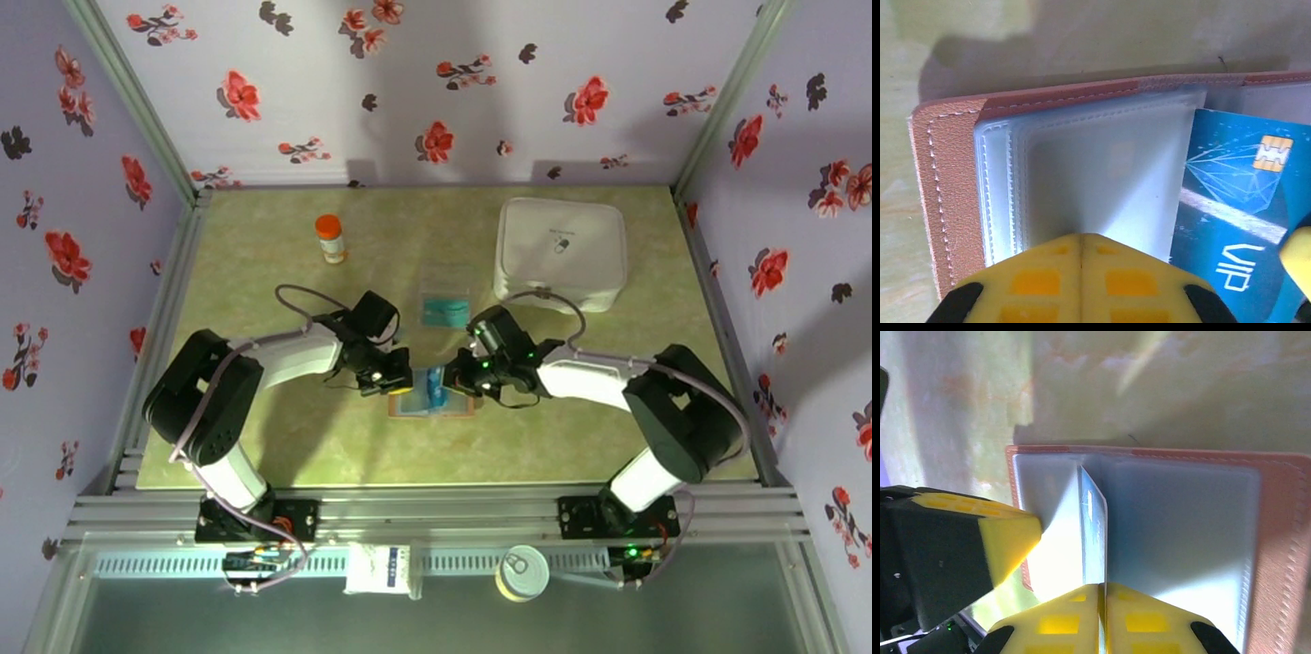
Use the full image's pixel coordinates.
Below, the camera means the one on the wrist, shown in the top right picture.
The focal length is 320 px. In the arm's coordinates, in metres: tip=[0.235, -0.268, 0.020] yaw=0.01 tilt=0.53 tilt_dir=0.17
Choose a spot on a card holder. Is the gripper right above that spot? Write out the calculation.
Card holder: at (950, 171)
Where the gripper would land: (1081, 230)
Offset right in the picture ≈ -0.032 m
Offset up in the picture ≈ 0.028 m
Picture right, in the arm's axes = (cos(yaw), sin(yaw)) = (cos(0.01), sin(0.01)) = (1.000, 0.010)
Picture up, in the arm's axes = (-sin(yaw), cos(yaw)) = (-0.010, 1.000)
Move = offset right · picture right + offset up · picture up = -0.032 · (1.000, 0.010) + 0.028 · (-0.010, 1.000) = (-0.032, 0.028) m
New position = tip + move = (0.235, -0.268) + (-0.032, 0.028) = (0.203, -0.240) m
Length of the move = √((-0.032)² + 0.028²) = 0.043 m
Lined up (within 0.02 m)? 0.043 ≥ 0.02, so no
